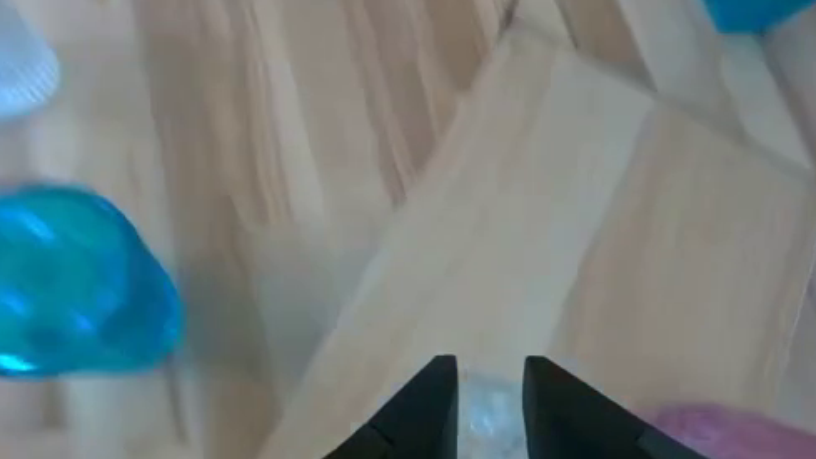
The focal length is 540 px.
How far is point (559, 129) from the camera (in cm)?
27.2
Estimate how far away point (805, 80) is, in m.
0.37
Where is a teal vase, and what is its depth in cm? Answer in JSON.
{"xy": [49, 301], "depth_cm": 17.3}
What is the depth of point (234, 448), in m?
0.25
